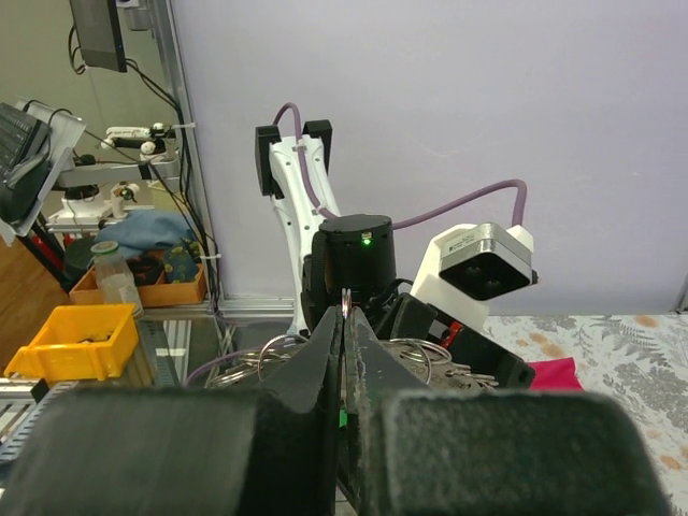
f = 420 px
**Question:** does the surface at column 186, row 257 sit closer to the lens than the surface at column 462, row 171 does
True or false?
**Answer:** False

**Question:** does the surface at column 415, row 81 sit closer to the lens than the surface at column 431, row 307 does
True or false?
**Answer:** False

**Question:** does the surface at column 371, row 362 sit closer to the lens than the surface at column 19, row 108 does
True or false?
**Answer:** True

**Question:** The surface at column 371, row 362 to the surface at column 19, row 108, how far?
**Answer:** Best guess: 856 millimetres.

